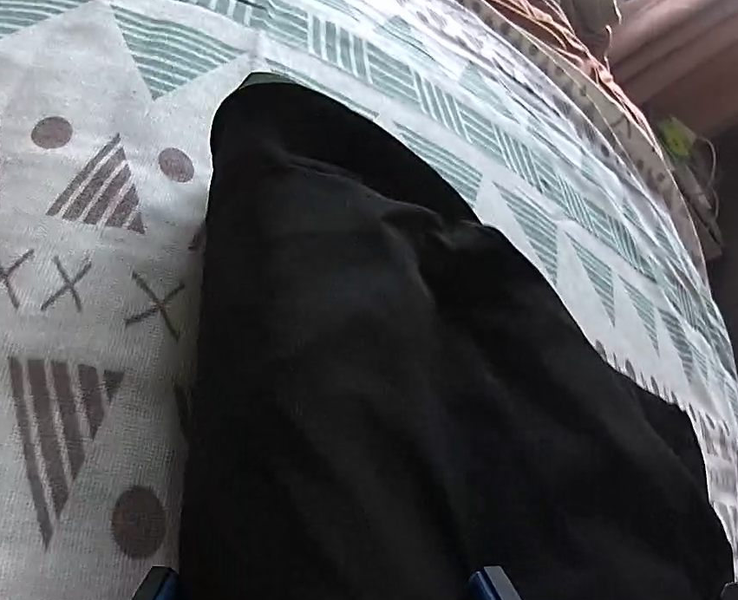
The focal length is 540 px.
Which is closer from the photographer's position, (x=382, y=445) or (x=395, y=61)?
(x=382, y=445)

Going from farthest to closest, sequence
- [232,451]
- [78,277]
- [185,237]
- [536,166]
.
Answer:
[536,166] → [185,237] → [78,277] → [232,451]

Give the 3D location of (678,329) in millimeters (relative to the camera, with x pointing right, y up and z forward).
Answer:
(302, -10, 461)

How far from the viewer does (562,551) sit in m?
0.14

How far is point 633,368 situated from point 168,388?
12.70 inches

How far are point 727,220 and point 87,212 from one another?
185.3 cm

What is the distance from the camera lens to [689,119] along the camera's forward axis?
1.43 meters

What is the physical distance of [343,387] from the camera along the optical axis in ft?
0.38

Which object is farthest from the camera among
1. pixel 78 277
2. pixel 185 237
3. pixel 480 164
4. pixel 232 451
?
pixel 480 164

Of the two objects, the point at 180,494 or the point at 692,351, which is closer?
the point at 180,494

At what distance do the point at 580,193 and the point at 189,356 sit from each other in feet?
1.32

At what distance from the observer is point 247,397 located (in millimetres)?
109

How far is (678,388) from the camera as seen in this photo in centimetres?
40.1

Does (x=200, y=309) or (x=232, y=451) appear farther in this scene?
(x=200, y=309)

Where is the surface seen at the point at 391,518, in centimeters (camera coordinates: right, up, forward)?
(0.5, -4.5, 10.5)

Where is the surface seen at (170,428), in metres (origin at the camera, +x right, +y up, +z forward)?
(-0.049, -0.030, 0.122)

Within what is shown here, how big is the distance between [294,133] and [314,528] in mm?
119

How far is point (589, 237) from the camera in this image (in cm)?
40.4

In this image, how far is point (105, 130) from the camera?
0.16m

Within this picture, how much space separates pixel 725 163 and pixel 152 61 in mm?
1916

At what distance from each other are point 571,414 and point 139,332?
130 millimetres

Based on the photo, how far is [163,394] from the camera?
126 mm

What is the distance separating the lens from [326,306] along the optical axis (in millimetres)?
126
